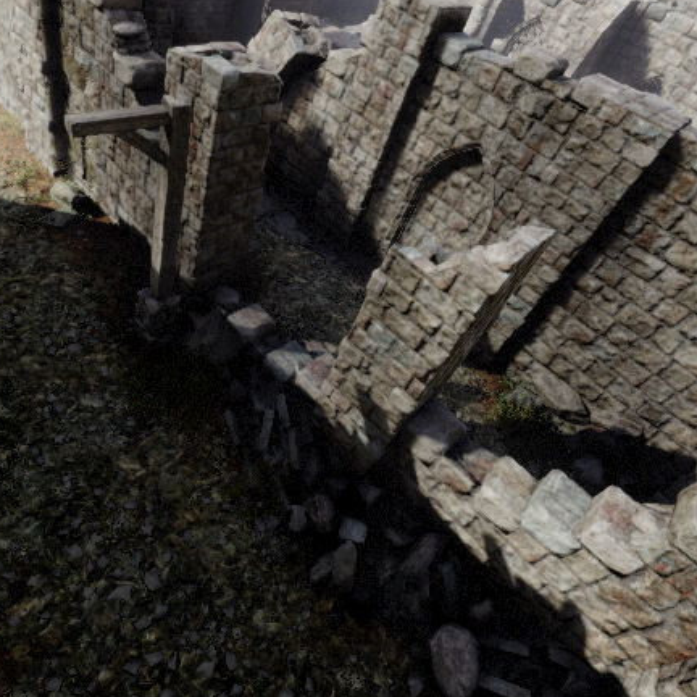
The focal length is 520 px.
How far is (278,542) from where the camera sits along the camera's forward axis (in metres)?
8.04

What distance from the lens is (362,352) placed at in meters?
7.26

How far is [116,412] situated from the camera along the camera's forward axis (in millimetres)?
8432

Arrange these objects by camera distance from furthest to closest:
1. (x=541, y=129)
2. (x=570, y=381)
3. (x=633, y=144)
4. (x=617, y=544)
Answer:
(x=570, y=381), (x=541, y=129), (x=633, y=144), (x=617, y=544)

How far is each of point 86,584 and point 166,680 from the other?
153 cm

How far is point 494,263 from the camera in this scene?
534 cm

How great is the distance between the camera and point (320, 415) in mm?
8605

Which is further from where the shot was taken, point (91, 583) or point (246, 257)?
point (246, 257)

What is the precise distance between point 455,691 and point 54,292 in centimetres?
918

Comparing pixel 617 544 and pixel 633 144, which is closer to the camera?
pixel 617 544

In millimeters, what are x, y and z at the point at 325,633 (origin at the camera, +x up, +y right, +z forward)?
(-3805, -352, 7486)

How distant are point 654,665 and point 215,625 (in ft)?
17.6

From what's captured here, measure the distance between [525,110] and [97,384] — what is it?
9146mm

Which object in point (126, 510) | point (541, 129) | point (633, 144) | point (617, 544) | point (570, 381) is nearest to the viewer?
point (617, 544)

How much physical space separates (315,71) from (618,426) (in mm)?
10385

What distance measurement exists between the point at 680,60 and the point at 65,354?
2253 cm

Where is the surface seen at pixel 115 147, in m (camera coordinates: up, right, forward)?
(4.11, -4.77, 9.85)

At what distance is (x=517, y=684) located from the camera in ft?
25.3

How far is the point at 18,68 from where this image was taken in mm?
10411

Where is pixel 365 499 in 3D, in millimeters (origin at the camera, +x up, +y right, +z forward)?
(-2302, 231, 8424)

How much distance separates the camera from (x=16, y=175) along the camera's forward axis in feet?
36.9

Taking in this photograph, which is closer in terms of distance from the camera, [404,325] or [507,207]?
[404,325]

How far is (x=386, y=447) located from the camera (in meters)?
8.05
